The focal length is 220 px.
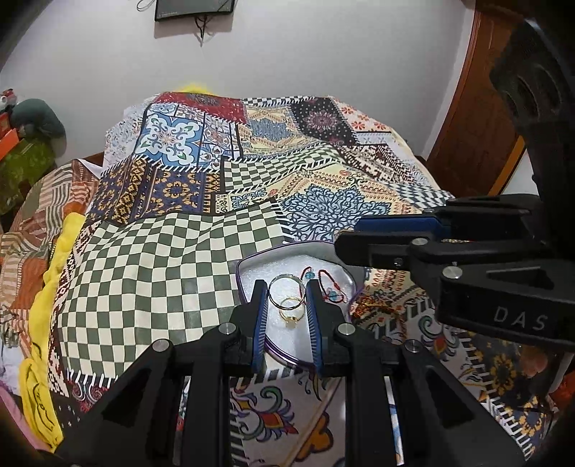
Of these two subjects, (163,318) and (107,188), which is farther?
(107,188)

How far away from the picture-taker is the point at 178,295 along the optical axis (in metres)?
0.168

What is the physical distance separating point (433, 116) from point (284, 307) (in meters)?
2.265

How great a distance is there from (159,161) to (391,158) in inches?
20.80

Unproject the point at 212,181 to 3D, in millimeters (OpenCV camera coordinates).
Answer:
(-122, -81, 336)

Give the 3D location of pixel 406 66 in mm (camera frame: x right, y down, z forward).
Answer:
(885, -1234, 1131)

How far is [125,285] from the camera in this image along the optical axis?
0.497 ft

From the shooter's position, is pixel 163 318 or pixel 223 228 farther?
pixel 223 228

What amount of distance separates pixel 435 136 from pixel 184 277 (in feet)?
7.622

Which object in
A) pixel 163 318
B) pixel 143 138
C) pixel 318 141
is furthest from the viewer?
pixel 318 141

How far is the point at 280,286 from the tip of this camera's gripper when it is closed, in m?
0.040

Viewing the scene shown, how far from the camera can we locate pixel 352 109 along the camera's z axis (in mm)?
611

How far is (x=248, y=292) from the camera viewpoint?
0.159 meters

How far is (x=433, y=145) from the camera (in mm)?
1698

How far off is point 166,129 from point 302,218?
1.061ft

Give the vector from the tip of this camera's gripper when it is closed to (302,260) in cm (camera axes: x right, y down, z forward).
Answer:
(1.2, -1.0, 5.5)

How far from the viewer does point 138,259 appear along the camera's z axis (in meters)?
0.173

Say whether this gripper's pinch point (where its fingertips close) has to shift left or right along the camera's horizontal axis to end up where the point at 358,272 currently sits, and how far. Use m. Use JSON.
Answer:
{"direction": "right", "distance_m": 0.057}

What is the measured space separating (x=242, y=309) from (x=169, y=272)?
0.122 metres

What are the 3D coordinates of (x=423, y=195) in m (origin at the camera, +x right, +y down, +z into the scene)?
(0.213, -0.058, 0.300)

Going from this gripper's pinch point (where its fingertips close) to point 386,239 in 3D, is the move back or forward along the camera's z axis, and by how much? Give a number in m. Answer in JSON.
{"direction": "back", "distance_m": 0.034}

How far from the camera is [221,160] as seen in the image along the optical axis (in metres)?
0.374

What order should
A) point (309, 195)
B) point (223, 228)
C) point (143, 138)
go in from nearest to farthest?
1. point (223, 228)
2. point (309, 195)
3. point (143, 138)

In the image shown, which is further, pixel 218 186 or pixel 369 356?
pixel 218 186

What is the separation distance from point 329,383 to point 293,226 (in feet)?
0.501

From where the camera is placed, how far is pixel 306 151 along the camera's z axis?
1.290 ft

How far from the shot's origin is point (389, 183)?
1.103 feet
